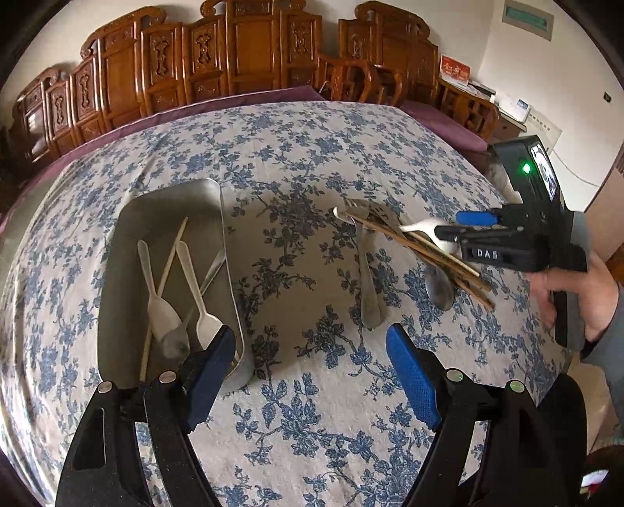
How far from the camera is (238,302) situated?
21.2 centimetres

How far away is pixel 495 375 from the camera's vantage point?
180 millimetres

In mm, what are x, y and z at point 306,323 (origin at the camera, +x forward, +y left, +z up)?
(206, 5, -51)

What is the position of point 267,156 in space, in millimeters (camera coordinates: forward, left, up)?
(358, 71, 178)

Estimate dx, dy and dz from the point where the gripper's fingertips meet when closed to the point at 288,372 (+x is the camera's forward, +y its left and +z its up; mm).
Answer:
(50, 19, -52)

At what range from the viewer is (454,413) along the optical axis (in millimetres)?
53

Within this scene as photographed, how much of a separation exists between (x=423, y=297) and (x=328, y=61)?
1.13m

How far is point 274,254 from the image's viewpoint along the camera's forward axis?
0.25m

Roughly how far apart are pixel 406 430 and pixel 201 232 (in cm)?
28.6

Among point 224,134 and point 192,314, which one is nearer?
point 192,314

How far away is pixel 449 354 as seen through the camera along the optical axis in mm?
195

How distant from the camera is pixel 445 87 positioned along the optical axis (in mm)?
1013

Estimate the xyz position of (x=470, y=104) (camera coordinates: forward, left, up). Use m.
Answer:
(0.908, -0.906, 0.917)

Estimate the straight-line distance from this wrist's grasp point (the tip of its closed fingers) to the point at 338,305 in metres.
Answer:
0.09

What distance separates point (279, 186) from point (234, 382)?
250mm

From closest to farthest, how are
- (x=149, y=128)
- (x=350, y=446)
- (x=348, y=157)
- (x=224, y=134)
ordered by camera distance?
1. (x=350, y=446)
2. (x=348, y=157)
3. (x=224, y=134)
4. (x=149, y=128)

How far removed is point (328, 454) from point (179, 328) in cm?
16.0

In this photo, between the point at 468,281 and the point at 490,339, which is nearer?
the point at 490,339

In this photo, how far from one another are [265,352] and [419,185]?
336mm

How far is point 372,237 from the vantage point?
27.1cm

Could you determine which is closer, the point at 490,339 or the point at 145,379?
the point at 145,379

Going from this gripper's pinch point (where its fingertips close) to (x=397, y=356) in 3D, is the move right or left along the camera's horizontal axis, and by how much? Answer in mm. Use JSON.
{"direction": "right", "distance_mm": 40}

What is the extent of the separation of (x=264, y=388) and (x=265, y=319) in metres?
0.06

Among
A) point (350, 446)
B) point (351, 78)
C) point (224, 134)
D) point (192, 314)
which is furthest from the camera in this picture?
point (351, 78)

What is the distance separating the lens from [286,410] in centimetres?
16.2

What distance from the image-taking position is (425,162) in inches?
15.91

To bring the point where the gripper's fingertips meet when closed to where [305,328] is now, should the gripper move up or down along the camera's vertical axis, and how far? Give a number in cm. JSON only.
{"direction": "down", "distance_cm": 2.0}
